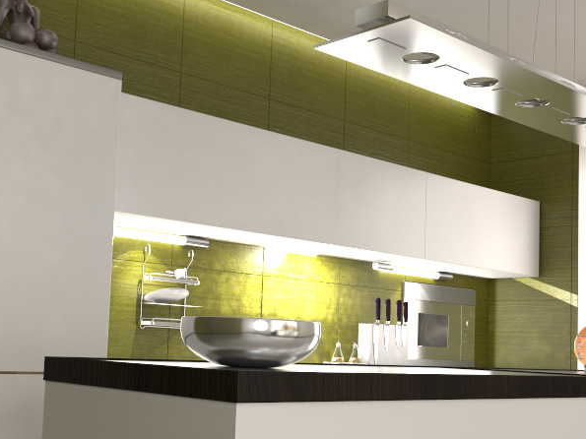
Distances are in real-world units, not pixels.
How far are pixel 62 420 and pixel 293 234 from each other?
1948 millimetres

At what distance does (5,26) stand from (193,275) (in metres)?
1.25

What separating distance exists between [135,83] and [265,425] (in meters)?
2.35

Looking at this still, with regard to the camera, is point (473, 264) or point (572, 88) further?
point (473, 264)

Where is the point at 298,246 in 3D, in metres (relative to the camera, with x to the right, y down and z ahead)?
(0.03, 0.12, 3.96)

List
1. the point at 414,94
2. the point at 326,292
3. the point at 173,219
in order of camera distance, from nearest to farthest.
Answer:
1. the point at 173,219
2. the point at 326,292
3. the point at 414,94

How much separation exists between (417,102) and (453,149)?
40cm

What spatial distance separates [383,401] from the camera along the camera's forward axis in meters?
1.72

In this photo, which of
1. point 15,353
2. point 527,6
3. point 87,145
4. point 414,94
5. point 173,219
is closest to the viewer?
point 15,353

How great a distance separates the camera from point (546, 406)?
215cm

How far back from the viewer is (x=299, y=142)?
3.76m

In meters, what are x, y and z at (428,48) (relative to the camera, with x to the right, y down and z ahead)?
(0.36, -0.45, 2.39)

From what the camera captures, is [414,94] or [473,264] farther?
[414,94]

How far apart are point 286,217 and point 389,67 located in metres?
1.23

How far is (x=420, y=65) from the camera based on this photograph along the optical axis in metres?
2.53

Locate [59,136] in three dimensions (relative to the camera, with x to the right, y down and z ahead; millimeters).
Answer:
(-750, -268, 2781)

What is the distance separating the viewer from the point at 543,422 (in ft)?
7.00

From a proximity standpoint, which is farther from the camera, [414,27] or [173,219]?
[173,219]

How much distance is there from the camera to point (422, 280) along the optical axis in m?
4.83

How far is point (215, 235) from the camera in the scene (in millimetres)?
3669

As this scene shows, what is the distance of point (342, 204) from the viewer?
3.92m

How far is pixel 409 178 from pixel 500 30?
31.1 inches

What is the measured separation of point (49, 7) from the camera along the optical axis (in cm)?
332
